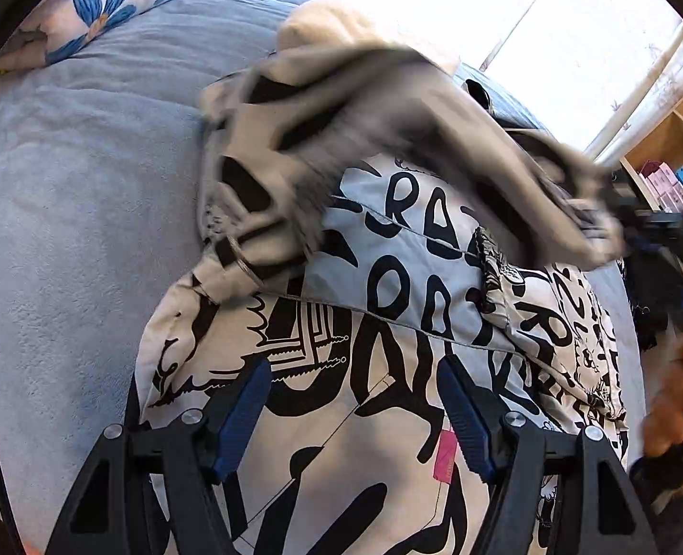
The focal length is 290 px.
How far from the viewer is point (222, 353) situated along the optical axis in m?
0.159

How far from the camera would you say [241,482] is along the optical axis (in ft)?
0.379

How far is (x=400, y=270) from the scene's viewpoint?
0.252 m

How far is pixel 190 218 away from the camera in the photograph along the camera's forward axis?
0.637ft

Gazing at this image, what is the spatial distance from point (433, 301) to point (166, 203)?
23.8 cm

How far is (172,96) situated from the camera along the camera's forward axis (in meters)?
0.262

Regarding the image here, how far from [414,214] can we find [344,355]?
0.177 m

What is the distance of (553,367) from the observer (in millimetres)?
270

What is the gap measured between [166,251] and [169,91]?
0.250 meters

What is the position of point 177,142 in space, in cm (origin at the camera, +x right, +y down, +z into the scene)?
(-15.5, -12.8, 22.5)

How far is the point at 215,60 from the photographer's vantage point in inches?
12.77

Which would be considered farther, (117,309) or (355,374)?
(355,374)

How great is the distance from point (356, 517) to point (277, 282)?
0.150 metres

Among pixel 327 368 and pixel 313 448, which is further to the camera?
pixel 327 368

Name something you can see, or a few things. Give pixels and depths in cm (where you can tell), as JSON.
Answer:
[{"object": "grey bed", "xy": [66, 209]}, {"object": "cream folded cloth", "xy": [323, 32], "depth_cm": 28.6}, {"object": "pink tag", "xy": [444, 454], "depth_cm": 15.8}, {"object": "large black-and-white printed garment", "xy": [400, 323], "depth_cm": 22.2}]

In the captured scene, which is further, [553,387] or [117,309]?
[553,387]

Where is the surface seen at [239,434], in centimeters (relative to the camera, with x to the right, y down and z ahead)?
(-3.2, 4.8, 7.7)

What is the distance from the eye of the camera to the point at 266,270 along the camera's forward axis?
166mm
